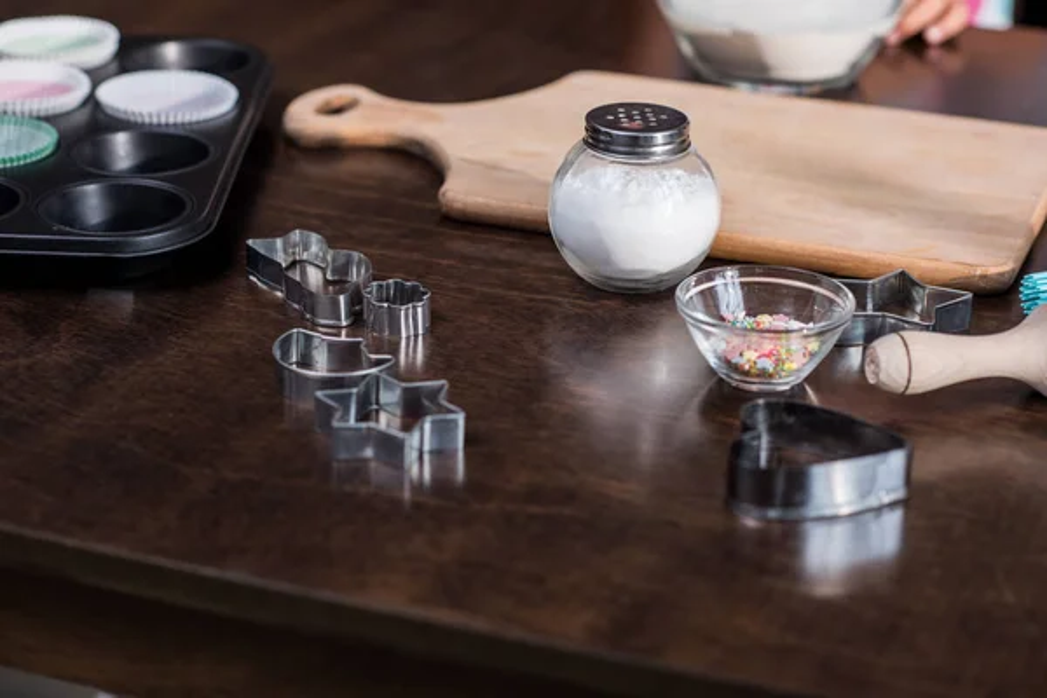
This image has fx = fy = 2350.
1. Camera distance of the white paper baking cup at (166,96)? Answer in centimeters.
131.9
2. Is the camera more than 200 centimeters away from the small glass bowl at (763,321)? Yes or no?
no
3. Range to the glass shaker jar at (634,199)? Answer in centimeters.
109.9
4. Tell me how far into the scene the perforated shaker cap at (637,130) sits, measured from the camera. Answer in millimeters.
1092
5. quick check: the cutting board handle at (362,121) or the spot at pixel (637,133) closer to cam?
spot at pixel (637,133)
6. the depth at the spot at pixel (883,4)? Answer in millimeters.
1434
